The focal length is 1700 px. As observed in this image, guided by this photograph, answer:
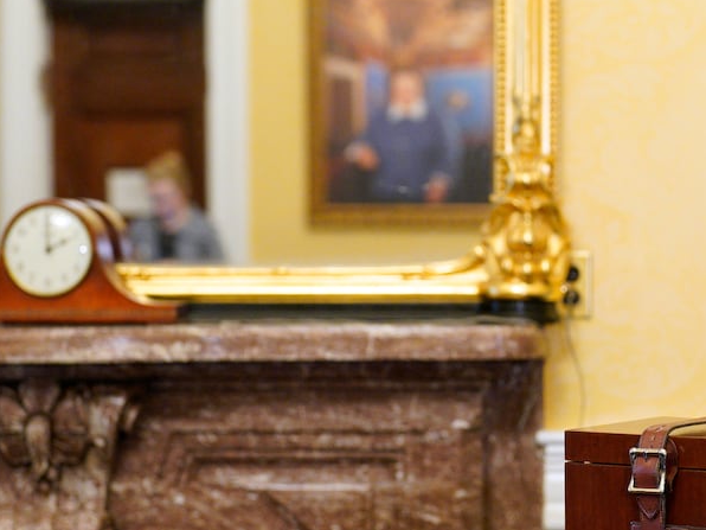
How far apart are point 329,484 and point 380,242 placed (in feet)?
1.62

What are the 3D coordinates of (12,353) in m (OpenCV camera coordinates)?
(-0.65, 0.17, 3.30)

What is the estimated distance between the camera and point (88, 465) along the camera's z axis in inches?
134

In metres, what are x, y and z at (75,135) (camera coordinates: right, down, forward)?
(-0.56, -0.26, 3.51)

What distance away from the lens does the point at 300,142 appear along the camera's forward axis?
3.44 meters

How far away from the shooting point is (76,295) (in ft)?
11.2

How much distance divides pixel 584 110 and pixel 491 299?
425 millimetres

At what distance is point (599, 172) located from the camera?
3381 millimetres

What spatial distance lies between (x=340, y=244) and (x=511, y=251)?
34 centimetres

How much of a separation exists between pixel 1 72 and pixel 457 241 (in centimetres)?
99

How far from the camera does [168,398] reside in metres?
3.41

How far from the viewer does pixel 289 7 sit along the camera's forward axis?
3.46 m

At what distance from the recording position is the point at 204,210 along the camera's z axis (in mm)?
3458

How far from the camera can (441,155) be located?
3404mm

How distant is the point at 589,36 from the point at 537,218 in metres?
0.38

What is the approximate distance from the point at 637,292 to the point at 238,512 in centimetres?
91

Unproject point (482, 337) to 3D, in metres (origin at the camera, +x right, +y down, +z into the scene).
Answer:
(0.25, 0.14, 3.21)

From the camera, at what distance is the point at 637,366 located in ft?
11.0
